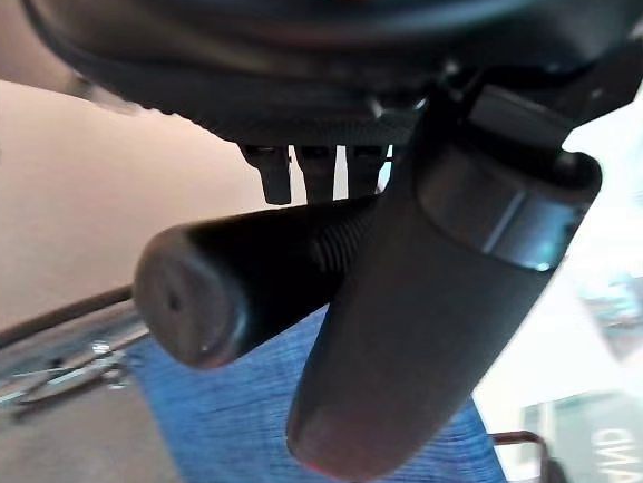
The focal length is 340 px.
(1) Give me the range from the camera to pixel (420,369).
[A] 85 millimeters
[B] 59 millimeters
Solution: [B]
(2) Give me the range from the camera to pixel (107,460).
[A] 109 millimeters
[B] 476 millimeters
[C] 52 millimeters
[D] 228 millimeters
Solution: [B]
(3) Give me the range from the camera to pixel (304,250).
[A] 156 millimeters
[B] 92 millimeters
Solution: [B]
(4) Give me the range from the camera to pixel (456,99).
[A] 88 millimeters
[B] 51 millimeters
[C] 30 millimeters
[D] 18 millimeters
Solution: [B]
